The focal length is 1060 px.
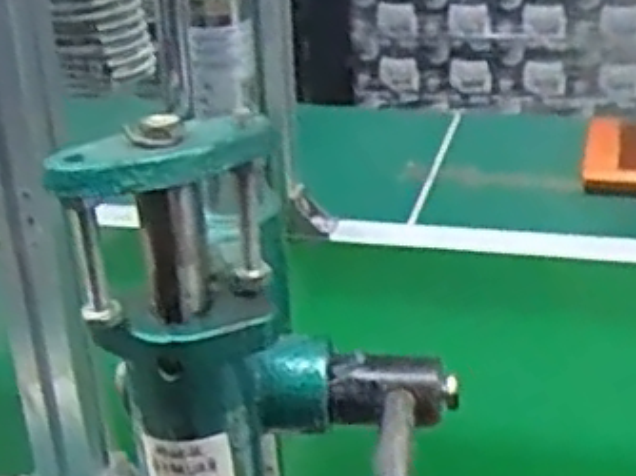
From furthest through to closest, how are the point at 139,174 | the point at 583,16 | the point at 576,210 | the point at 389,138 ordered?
the point at 583,16
the point at 389,138
the point at 576,210
the point at 139,174

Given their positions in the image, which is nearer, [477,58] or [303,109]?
[303,109]

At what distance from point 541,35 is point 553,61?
0.061 meters

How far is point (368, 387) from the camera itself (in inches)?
15.60

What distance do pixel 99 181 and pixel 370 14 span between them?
1.816 metres

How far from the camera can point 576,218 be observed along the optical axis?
3.477 ft

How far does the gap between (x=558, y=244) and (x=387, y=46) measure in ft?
3.959

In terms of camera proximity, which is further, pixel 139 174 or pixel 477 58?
pixel 477 58

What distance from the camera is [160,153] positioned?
0.337 metres

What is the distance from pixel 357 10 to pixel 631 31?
0.531m

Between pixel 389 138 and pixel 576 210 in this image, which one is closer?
pixel 576 210

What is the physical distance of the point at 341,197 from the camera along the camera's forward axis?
4.025ft

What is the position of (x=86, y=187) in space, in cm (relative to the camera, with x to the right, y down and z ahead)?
(-7.2, -1.6, 33.0)

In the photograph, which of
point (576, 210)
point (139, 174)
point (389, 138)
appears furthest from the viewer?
point (389, 138)

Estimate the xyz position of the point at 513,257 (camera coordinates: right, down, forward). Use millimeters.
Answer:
(173, 18, 950)

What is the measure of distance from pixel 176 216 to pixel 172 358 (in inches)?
1.95

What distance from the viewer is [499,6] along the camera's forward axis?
80.02 inches

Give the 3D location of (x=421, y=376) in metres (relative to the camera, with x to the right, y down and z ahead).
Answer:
(0.039, 0.052, 0.398)

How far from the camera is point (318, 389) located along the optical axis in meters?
0.394

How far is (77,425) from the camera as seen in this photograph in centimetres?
63.4

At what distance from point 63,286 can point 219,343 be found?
25.4 centimetres

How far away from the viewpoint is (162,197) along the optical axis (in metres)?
0.337

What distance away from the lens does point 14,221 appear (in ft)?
1.883
